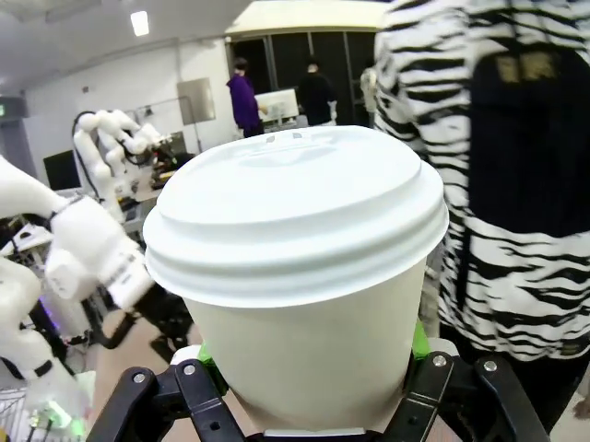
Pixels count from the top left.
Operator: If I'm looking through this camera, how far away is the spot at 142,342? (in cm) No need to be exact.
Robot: It's 73 cm away.
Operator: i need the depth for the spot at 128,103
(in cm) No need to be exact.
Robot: 544 cm, roughly.
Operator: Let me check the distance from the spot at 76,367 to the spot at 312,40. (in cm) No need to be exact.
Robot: That's roughly 668 cm.
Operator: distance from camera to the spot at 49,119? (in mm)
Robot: Somewhere near 4840 mm.
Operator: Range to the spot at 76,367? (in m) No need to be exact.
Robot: About 1.74 m.
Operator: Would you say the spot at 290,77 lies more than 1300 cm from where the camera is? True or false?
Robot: false
